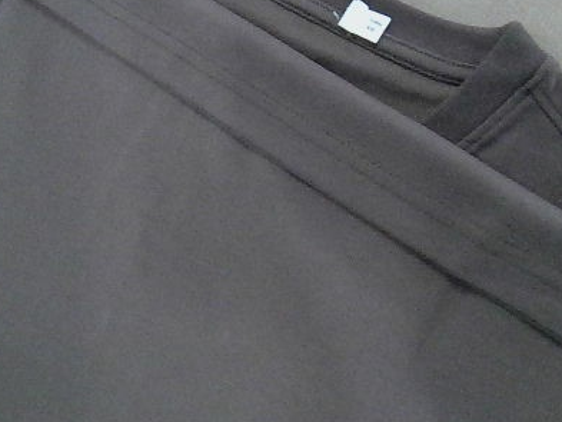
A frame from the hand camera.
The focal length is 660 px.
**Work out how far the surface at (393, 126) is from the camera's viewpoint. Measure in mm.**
265 millimeters

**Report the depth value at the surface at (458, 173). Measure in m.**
0.258 meters

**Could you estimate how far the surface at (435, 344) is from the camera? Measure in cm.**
27.0 centimeters

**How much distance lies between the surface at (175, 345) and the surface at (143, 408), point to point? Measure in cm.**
3.1 centimeters

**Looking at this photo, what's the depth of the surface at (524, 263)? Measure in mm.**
257 millimeters

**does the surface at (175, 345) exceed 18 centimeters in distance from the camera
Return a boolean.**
True

